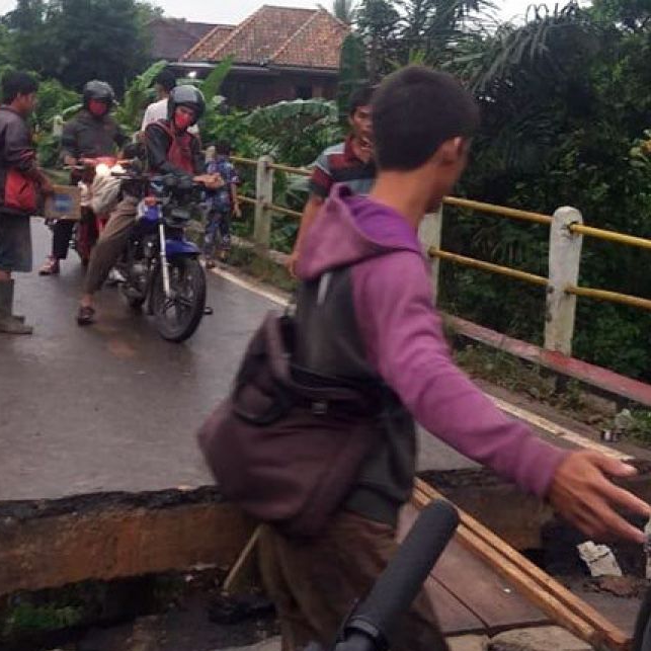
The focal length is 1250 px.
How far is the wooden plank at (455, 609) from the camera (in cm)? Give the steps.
Opposite edges: (428, 580), (485, 632)
Real size ~ 28.0 cm
Apparent size = sqrt((485 - 428)**2 + (632 - 580)**2) = 77 px
Distance = focal length * real size / apparent size = 1250 * 28.0 / 77 = 454.5 cm
